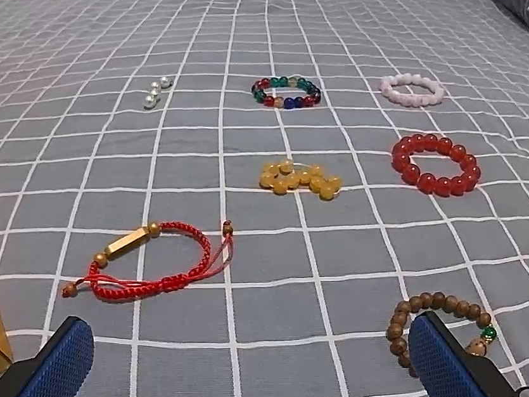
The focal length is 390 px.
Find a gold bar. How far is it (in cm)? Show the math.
Position in the image: (132, 240)
Endpoints: (105, 254), (148, 230)
Span in the image = sqrt((148 - 105)**2 + (254 - 230)**2) = 49 px
Physical span ~ 2.9 cm
Depth = focal length * physical span / span in the image = 390 * 2.9 / 49 = 23.1 cm
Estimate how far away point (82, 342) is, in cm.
10.2
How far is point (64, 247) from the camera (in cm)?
22.2
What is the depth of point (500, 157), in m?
0.300
